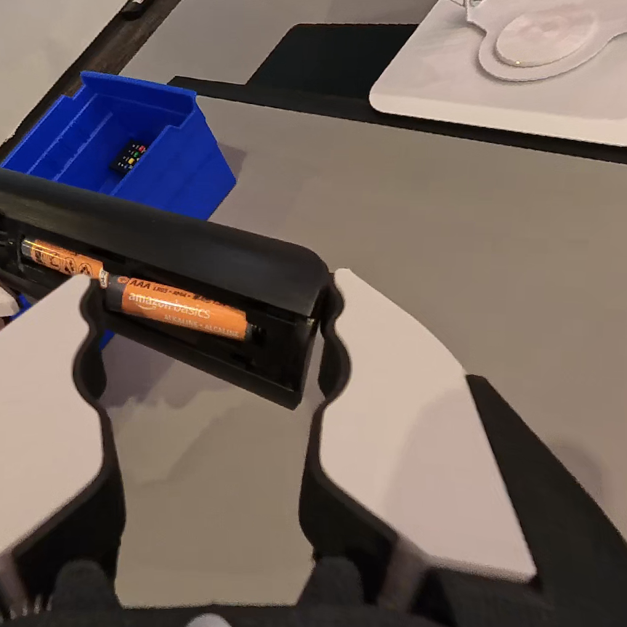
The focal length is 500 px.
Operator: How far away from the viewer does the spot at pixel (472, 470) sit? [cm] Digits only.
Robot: 8.0
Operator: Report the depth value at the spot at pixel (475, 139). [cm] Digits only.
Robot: 39.6
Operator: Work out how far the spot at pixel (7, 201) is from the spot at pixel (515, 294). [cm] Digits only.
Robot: 28.4
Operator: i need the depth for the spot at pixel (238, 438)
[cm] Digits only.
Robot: 34.2
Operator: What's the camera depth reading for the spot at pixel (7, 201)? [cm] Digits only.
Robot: 14.8
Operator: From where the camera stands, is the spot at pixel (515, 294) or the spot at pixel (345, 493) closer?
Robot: spot at pixel (345, 493)
